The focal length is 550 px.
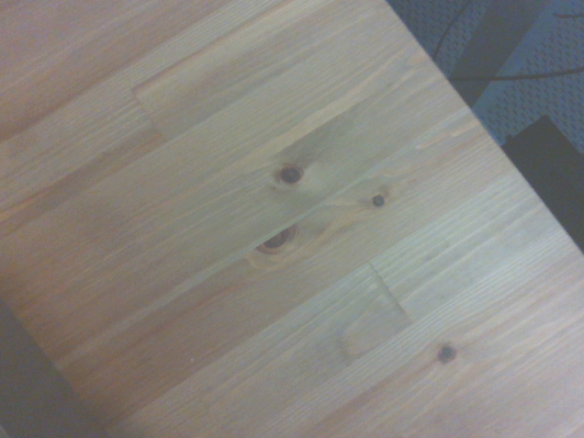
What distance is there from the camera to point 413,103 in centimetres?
37.7

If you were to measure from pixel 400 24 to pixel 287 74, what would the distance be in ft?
0.283

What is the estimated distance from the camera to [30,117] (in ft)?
1.234

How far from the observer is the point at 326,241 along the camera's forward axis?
0.356 metres

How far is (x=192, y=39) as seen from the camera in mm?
389

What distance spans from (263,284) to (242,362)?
0.161ft

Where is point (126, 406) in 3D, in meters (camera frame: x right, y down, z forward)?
(-0.099, 0.113, 0.334)

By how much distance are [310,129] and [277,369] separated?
0.157 m

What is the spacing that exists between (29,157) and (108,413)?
17.3 centimetres

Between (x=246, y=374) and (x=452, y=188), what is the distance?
176mm

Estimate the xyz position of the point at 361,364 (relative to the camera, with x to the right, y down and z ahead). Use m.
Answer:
(0.042, 0.088, 0.338)

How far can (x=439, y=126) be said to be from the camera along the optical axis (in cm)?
37.3

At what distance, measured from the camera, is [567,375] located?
337 mm

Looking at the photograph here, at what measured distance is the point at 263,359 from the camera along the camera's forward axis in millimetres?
340

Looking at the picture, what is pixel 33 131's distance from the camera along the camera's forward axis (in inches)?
14.71

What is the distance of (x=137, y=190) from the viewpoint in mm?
365

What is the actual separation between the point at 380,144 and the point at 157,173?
14.9cm

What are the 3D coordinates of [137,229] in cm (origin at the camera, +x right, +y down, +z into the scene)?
(-10.0, 0.7, 35.9)
